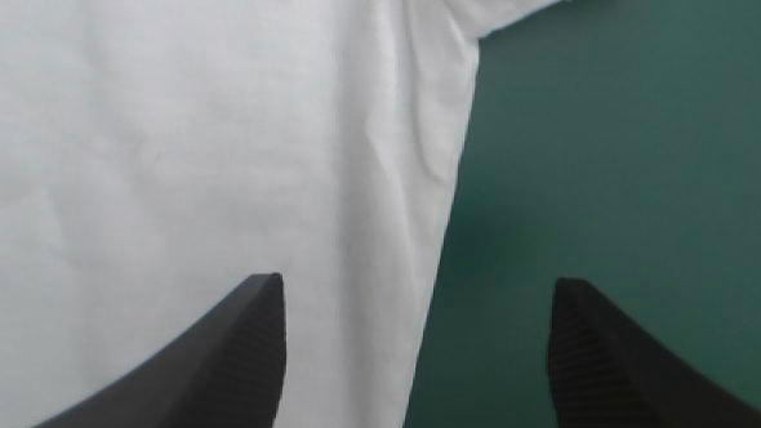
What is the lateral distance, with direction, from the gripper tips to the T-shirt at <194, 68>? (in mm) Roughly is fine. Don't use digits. sixty-four millimetres to the left
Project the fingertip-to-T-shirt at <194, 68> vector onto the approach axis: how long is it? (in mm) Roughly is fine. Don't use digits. seventy-eight millimetres
